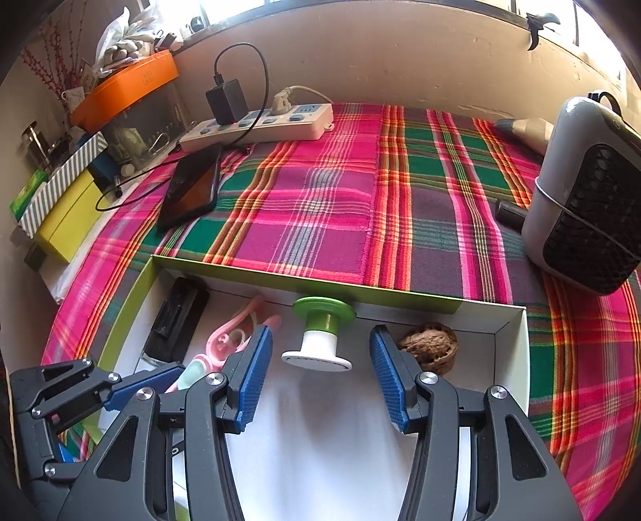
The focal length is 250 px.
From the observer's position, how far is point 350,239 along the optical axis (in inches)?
6.89

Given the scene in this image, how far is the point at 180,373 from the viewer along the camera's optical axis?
0.121m

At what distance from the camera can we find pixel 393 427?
10.2 cm

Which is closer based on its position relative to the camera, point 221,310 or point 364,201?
point 221,310

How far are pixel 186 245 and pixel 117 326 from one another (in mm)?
100

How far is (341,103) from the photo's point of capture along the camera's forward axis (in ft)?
1.115

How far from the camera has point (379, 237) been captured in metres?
0.172

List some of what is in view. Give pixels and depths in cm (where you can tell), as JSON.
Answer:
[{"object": "green-and-white spool", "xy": [321, 337], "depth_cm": 10.9}, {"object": "plaid cloth", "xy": [321, 192], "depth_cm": 20.7}, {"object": "shallow green-edged box", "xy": [132, 297], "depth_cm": 13.9}, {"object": "walnut", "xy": [431, 347], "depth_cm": 9.8}, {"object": "grey heater", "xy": [585, 192]}, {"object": "phone", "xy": [192, 190], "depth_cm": 24.1}]

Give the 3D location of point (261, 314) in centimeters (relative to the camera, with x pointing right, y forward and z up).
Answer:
(-3.6, 14.8, -2.8)

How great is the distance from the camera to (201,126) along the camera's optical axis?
34.7cm

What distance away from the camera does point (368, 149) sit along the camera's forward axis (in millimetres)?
245

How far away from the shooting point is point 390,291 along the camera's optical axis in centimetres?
10.9

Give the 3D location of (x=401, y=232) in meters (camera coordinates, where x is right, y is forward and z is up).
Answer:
(0.060, 0.172, 0.026)

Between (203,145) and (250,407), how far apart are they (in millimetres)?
378

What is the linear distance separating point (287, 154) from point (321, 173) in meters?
0.065

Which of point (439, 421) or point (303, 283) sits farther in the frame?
point (303, 283)

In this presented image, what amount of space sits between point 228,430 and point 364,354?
83 mm

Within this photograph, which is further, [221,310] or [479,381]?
[221,310]
